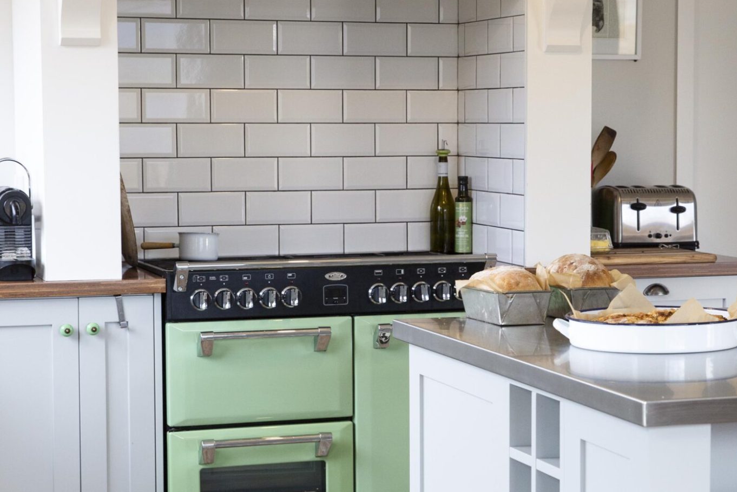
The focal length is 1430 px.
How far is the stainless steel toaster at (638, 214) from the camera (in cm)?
467.2
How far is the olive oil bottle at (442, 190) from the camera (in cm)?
465.2
